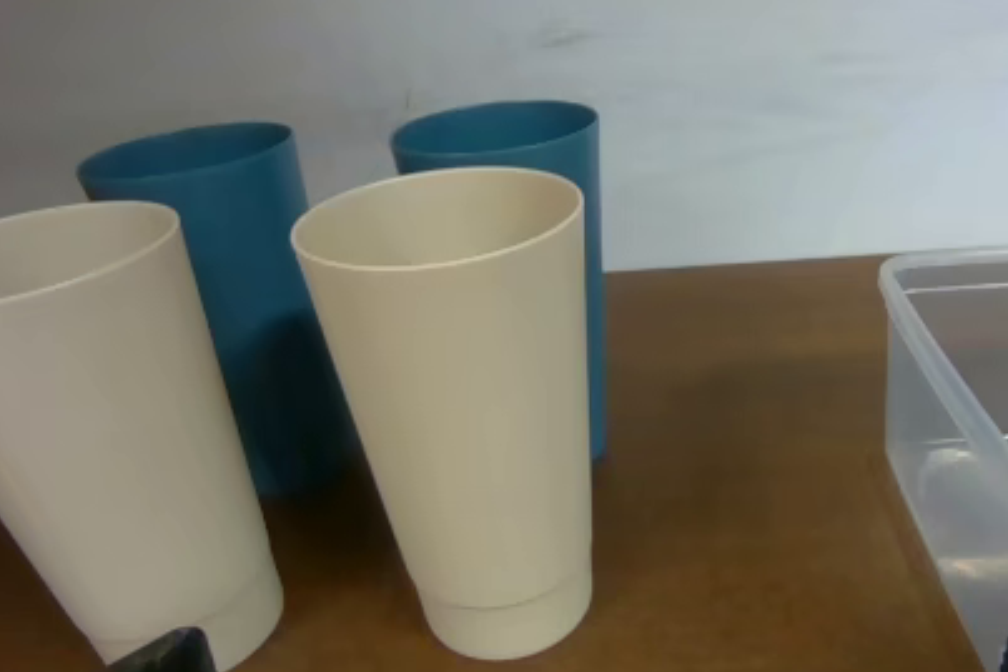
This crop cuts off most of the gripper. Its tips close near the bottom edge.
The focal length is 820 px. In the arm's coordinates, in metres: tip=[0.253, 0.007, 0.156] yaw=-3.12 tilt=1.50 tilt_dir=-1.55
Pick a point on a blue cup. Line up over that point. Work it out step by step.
Blue cup: at (262, 312)
Where the gripper would land: below the image
Offset right in the image ≈ -0.162 m
Offset up in the image ≈ 0.259 m
Image right, in the arm's axes = (cos(yaw), sin(yaw)) = (cos(-3.12), sin(-3.12)) = (-1.000, -0.022)
Image up, in the arm's axes = (-sin(yaw), cos(yaw)) = (0.022, -1.000)
Move = offset right × image right + offset up × image up = -0.162 × (-1.000, -0.022) + 0.259 × (0.022, -1.000) = (0.168, -0.255) m
Target = tip + move = (0.253, 0.007) + (0.168, -0.255) = (0.421, -0.248) m
Length of the move = √(0.168² + (-0.255)²) = 0.305 m
Lined up before moving (within 0.02 m)? 0.305 ≥ 0.02, so no
